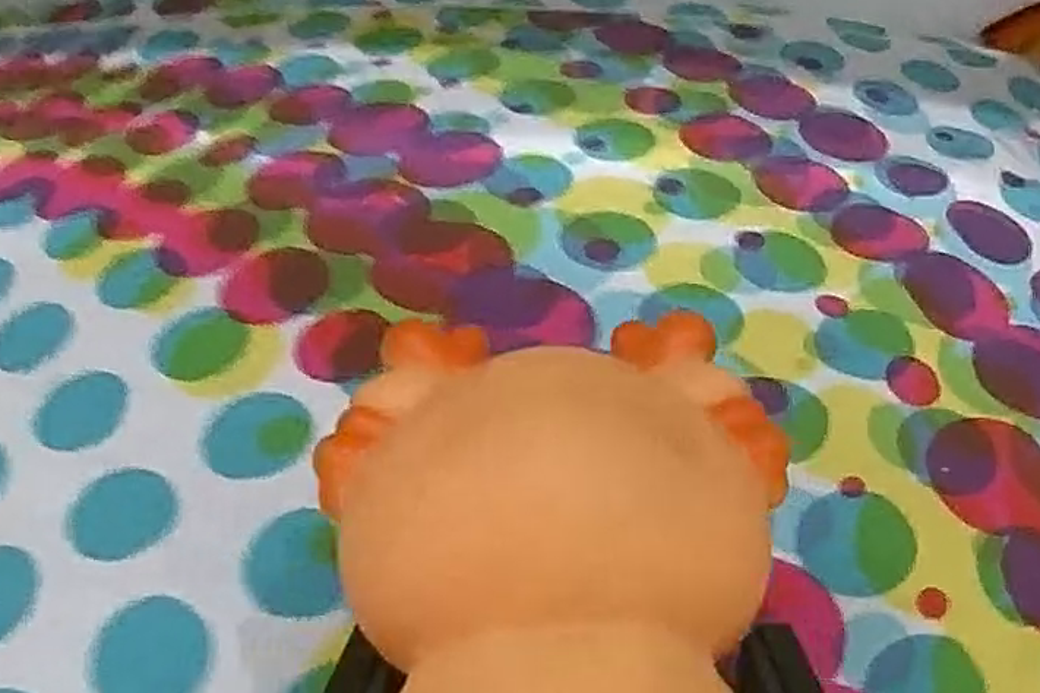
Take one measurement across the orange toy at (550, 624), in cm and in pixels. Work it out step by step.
Real span ≈ 4.2 cm
Endpoints: (366, 633), (753, 616)
Apparent span = √((753 − 366)² + (633 − 616)²) = 387 px
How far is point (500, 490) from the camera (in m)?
0.091
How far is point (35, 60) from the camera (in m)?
0.303
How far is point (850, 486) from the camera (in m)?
0.179
